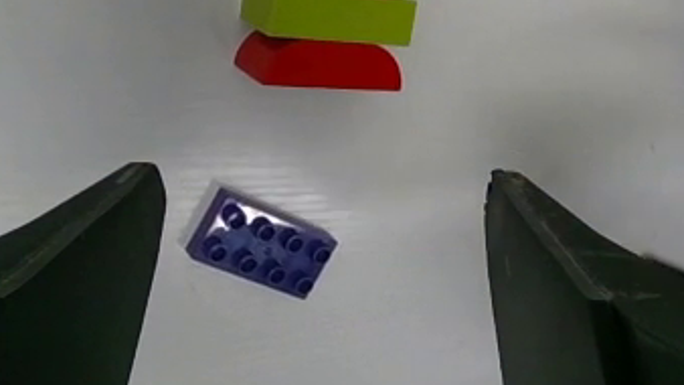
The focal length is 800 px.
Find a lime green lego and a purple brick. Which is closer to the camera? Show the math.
Lime green lego: pixel (286, 9), depth ≈ 29.8 cm
Purple brick: pixel (249, 240), depth ≈ 34.5 cm
Compare the depths: 29.8 < 34.5
Answer: lime green lego
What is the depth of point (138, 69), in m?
0.309
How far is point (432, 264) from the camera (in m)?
0.412
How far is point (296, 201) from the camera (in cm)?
36.1
